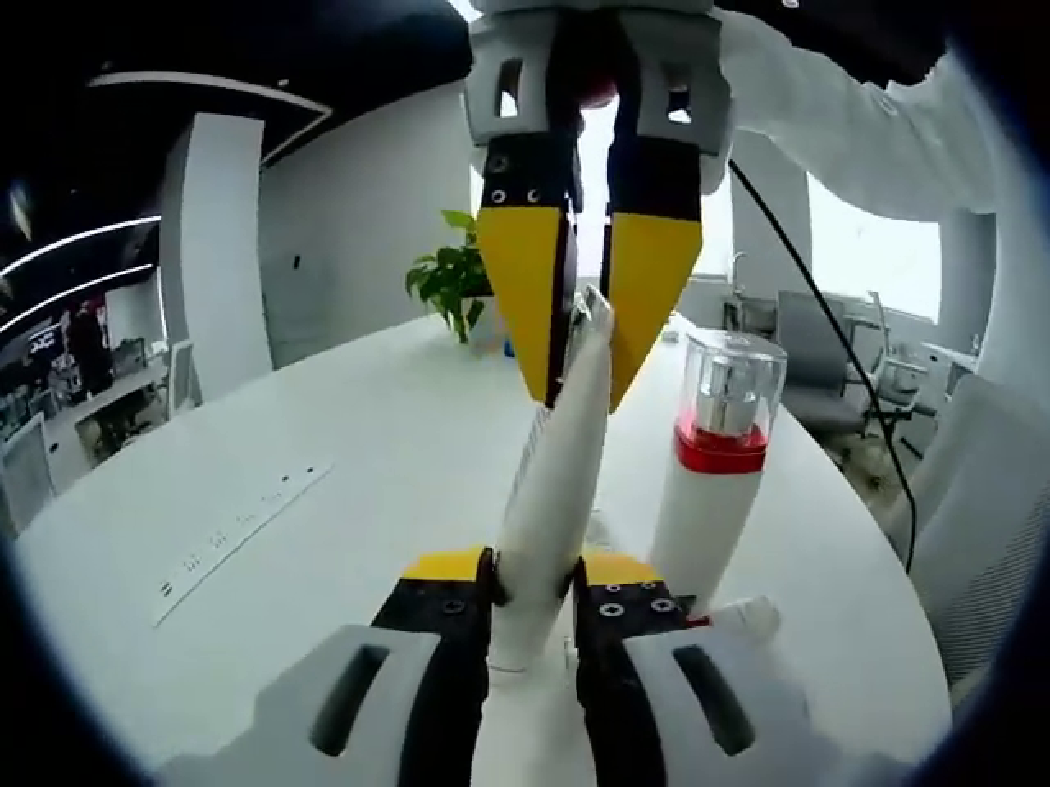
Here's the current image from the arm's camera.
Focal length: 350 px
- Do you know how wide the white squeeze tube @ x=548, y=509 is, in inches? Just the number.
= 0.8
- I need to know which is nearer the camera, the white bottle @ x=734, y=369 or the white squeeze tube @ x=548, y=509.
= white squeeze tube
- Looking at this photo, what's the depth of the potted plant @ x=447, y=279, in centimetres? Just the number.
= 79.9
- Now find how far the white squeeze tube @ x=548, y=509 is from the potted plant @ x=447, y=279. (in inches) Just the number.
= 31.8
